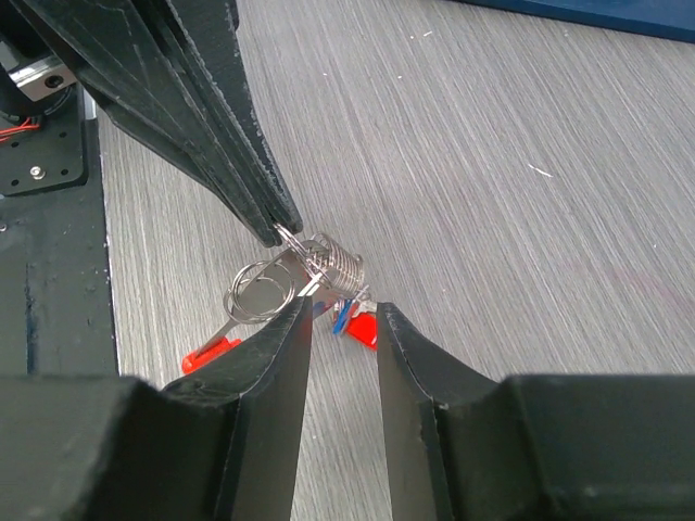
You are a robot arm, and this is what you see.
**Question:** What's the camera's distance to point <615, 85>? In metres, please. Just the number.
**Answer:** 0.413

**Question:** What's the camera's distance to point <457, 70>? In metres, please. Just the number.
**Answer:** 0.416

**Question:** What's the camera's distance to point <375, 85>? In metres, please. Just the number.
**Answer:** 0.407

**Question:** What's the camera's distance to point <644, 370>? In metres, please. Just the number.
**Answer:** 0.312

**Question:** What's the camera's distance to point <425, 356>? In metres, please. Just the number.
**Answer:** 0.093

